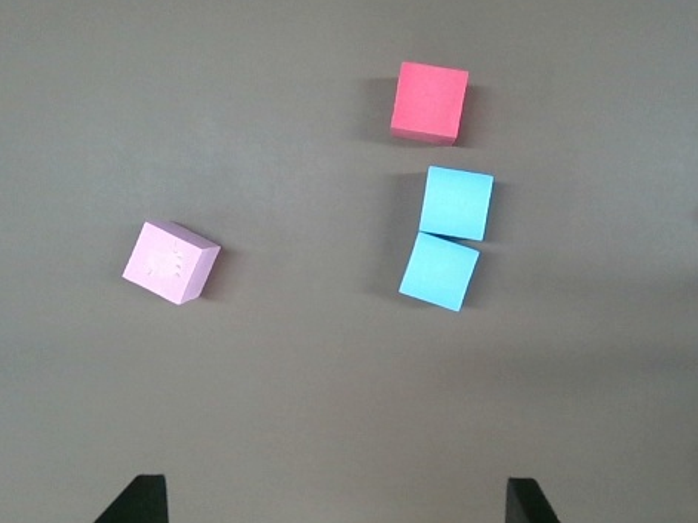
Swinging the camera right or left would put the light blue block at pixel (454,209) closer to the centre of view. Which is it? right
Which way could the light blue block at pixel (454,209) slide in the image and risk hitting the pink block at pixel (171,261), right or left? left
